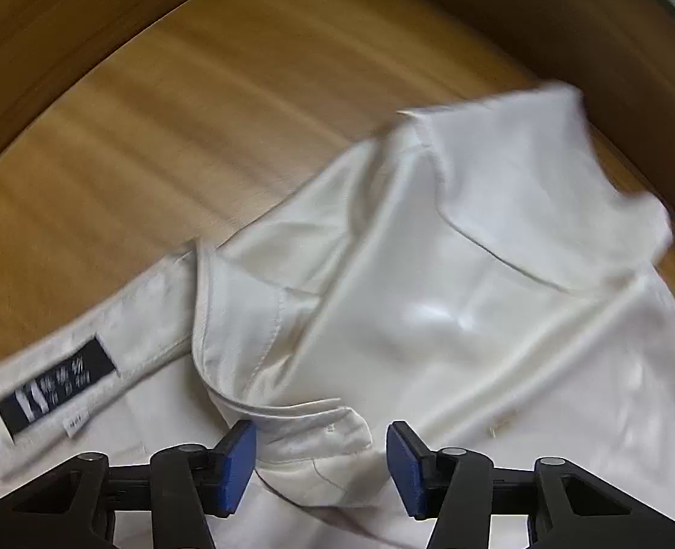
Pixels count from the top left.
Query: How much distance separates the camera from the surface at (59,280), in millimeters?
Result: 177 mm
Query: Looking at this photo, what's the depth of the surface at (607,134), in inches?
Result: 12.4 in
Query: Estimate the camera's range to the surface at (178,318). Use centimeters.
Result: 18.6 cm
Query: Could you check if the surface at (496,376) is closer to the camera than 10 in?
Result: yes
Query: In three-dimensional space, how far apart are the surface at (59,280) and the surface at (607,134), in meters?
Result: 0.393 m
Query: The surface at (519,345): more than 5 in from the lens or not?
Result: yes
